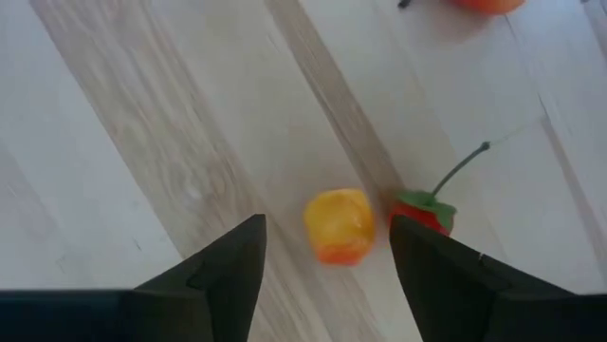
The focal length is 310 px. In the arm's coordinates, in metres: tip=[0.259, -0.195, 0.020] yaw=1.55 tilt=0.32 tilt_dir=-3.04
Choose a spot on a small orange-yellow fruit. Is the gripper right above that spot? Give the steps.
Small orange-yellow fruit: pixel (339, 225)
Going straight down, the gripper lands at: (333, 225)
Error right in the picture ≈ 0.002 m
Error up in the picture ≈ 0.000 m
Picture right, in the arm's axes = (cos(yaw), sin(yaw)) = (cos(1.55), sin(1.55)) = (0.021, 1.000)
Picture up, in the arm's axes = (-sin(yaw), cos(yaw)) = (-1.000, 0.021)
Move = error right × picture right + error up × picture up = 0.002 × (0.021, 1.000) + 0.000 × (-1.000, 0.021) = (0.000, 0.002) m
New position = tip + move = (0.259, -0.195) + (0.000, 0.002) = (0.259, -0.193) m
Length of the move = √(0.000² + 0.002²) = 0.002 m
Lined up (within 0.02 m)? 0.002 < 0.02, so yes
